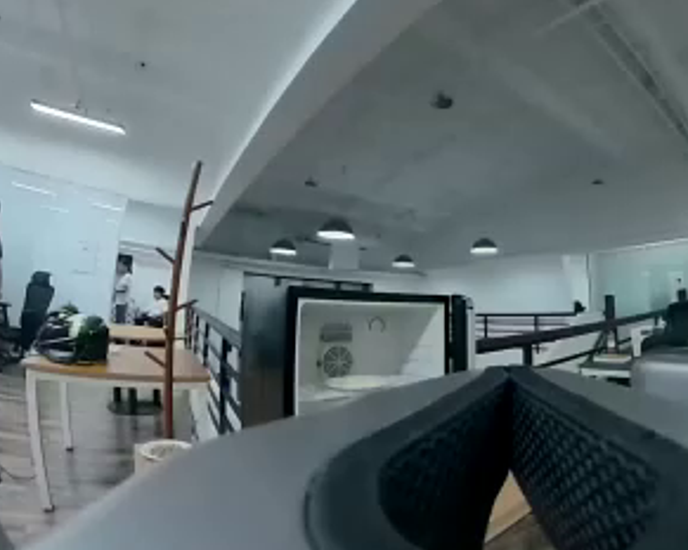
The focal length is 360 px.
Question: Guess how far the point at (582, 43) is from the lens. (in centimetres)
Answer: Roughly 209.8 centimetres from the viewpoint.

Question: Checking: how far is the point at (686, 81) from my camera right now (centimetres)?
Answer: Close to 198.1 centimetres.

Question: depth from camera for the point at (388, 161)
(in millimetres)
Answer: Its depth is about 4711 millimetres.

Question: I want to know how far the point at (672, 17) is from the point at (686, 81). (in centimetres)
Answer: That's roughly 101.0 centimetres.

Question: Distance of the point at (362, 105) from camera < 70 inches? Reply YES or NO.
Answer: NO.

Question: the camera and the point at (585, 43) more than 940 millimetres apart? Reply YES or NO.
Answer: YES.

